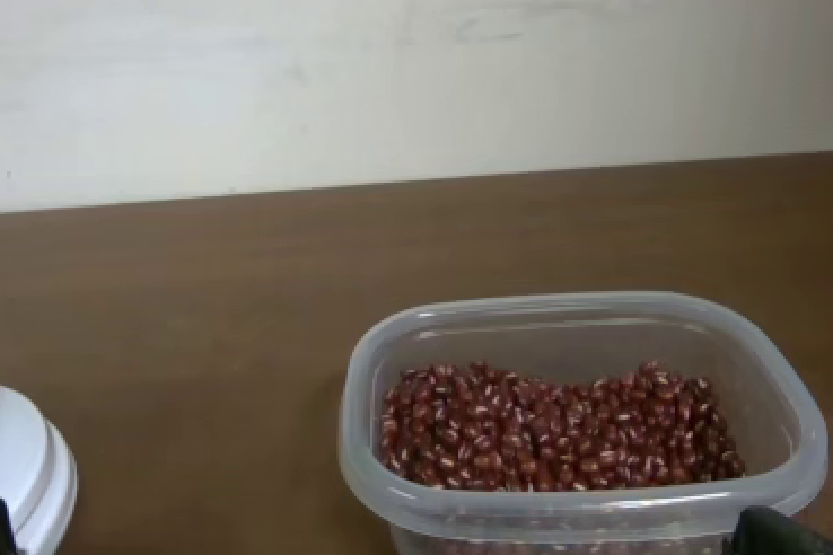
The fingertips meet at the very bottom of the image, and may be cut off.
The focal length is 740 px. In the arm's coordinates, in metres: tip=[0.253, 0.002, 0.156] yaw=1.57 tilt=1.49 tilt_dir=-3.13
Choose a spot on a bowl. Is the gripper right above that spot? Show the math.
Bowl: pixel (588, 549)
Spot straight below the gripper: below the picture
Gap right in the picture ≈ 0.055 m
Gap up in the picture ≈ 0.097 m
Picture right, in the arm's axes = (cos(yaw), sin(yaw)) = (cos(1.57), sin(1.57)) = (0.001, 1.000)
Picture up, in the arm's axes = (-sin(yaw), cos(yaw)) = (-1.000, 0.001)
Move = gap right · picture right + gap up · picture up = 0.055 · (0.001, 1.000) + 0.097 · (-1.000, 0.001) = (-0.097, 0.055) m
Target = tip + move = (0.253, 0.002) + (-0.097, 0.055) = (0.156, 0.057) m
Distance to move = √((-0.097)² + 0.055²) = 0.112 m
Lined up (within 0.02 m)? 0.112 ≥ 0.02, so no
